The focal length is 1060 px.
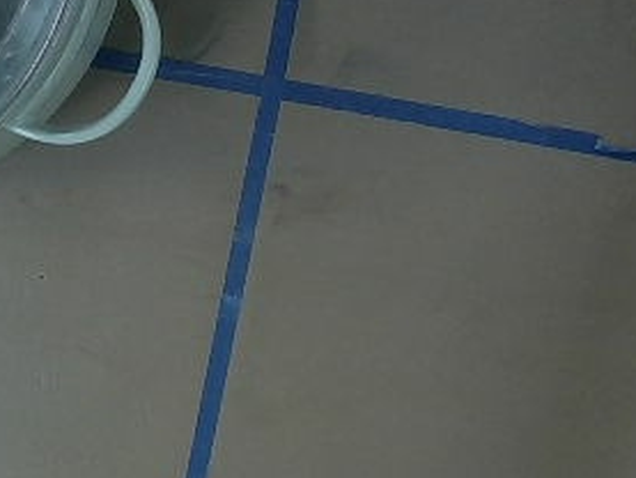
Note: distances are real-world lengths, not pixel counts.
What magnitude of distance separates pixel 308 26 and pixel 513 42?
94 mm

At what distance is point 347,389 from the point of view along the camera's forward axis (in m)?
0.525

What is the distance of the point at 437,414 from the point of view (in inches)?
20.91

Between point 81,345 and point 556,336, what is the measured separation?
0.749 ft

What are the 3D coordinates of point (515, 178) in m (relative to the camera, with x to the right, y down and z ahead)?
(0.091, -0.029, 0.515)

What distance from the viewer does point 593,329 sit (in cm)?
53.1

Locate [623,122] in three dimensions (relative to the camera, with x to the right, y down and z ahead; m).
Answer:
(0.140, -0.054, 0.516)

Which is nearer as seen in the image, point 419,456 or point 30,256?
point 30,256

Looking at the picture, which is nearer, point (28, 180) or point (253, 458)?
point (28, 180)

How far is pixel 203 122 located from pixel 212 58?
0.100ft

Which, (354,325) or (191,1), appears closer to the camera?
(191,1)

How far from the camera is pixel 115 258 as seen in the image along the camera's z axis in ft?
1.652

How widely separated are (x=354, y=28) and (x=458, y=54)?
4.9cm

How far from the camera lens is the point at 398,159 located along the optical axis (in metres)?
0.509

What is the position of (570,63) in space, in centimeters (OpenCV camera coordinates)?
(11.5, -8.2, 50.9)

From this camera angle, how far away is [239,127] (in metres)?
0.499

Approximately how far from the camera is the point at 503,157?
1.683ft

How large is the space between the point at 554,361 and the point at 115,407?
0.697 feet

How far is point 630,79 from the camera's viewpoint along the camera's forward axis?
512mm

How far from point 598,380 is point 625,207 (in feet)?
0.275

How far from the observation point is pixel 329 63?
498mm
